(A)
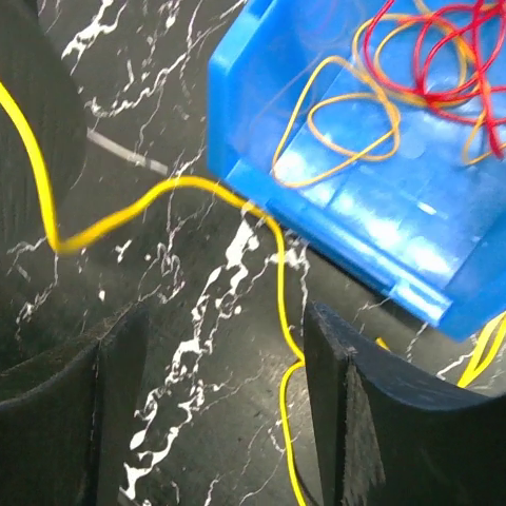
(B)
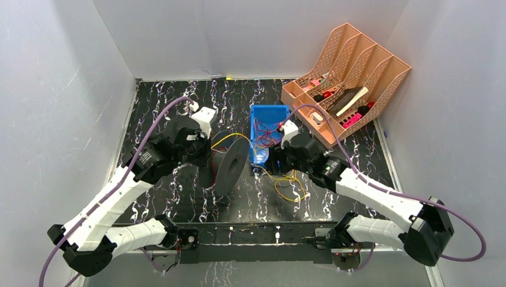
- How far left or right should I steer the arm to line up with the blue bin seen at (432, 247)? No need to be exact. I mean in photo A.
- Right: 115 mm
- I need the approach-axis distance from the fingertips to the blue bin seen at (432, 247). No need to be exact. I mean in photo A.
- Approximately 88 mm
